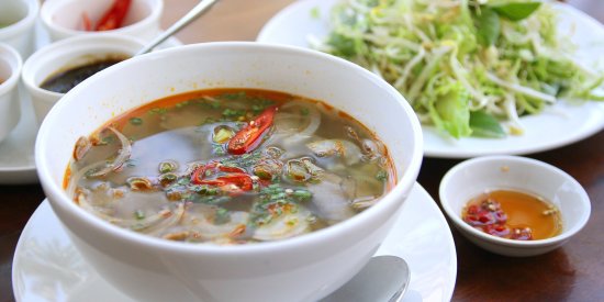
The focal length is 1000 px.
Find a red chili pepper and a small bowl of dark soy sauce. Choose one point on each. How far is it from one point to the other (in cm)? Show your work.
Red chili pepper: at (223, 179), depth ≈ 47.4 cm
Small bowl of dark soy sauce: at (71, 66), depth ≈ 65.0 cm
Offset in the image plane ≈ 13.1 cm
Depth offset = 65.0 − 47.4 = 17.6 cm
Straight-line distance = √(offset in the image plane² + depth offset²) = √(13.1² + 17.6²) = 21.9 cm
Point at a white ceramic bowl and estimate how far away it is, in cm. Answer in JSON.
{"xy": [519, 181], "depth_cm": 60.8}
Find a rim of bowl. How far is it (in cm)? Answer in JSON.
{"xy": [256, 246], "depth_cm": 39.5}
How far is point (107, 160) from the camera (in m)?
0.49
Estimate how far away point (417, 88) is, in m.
0.76
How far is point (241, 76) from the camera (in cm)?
52.9
